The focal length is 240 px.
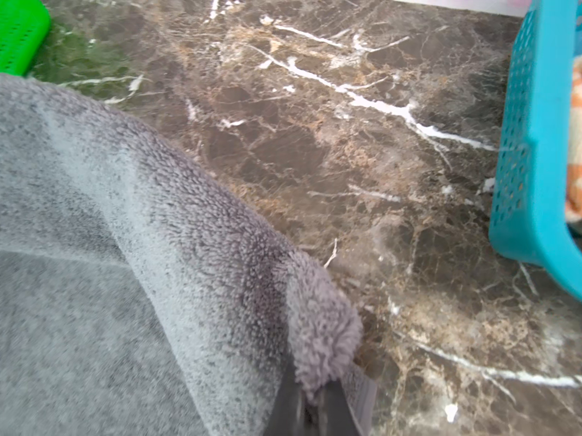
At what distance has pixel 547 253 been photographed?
0.302ft

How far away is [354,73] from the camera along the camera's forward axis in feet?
0.805

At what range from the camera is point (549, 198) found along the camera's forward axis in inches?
3.75

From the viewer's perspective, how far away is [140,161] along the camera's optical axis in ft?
0.376

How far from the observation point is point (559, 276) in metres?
0.090

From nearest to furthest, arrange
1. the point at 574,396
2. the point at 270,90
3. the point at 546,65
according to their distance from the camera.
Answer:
1. the point at 546,65
2. the point at 574,396
3. the point at 270,90

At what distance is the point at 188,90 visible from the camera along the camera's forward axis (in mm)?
281

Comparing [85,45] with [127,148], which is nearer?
[127,148]

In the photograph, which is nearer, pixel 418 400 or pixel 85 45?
pixel 418 400

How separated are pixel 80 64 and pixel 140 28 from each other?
3.33 inches

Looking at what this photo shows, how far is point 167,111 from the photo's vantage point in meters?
0.280

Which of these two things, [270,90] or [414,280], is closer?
[414,280]

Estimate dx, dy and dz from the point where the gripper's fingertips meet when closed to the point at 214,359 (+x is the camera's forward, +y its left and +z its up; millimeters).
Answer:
(16, 39, -8)

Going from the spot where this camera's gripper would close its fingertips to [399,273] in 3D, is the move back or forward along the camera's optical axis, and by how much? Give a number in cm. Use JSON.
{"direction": "forward", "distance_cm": 10.5}

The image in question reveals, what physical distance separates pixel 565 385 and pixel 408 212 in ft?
0.516

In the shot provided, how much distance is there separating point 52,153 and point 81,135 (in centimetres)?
2.7

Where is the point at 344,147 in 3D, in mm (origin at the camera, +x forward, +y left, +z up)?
(231, -52, 63)

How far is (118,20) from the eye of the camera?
1.069ft

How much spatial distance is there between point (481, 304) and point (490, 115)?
157 mm

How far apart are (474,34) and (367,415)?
13.05 inches

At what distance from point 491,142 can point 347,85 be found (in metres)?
0.142

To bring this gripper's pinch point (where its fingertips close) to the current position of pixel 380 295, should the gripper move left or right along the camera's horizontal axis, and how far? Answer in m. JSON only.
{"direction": "right", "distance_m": 0.069}

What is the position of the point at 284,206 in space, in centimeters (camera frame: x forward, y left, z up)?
(23.0, 0.5, 1.0)

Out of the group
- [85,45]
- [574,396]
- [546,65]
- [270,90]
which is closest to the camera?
[546,65]

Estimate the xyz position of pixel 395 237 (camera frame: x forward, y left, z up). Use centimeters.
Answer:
(20.5, -9.0, -1.5)

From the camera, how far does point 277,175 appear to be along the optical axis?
23.9cm

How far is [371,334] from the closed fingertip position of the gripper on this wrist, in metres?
0.122
